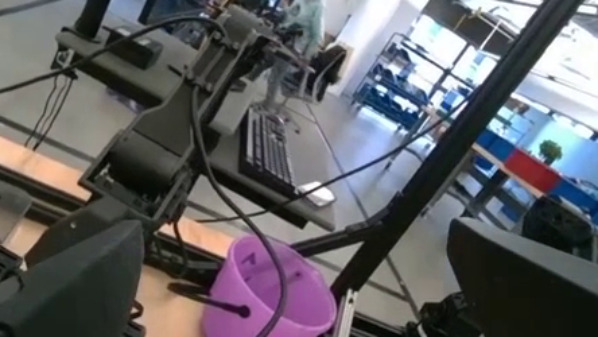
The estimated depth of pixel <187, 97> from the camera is 43 cm.
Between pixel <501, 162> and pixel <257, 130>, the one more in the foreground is pixel <257, 130>.
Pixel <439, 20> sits 522 cm from the camera.
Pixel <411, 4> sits 527 cm from the camera.
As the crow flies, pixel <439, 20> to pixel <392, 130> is 138 cm.
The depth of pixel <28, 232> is 59 cm.
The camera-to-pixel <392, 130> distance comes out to 558 cm.
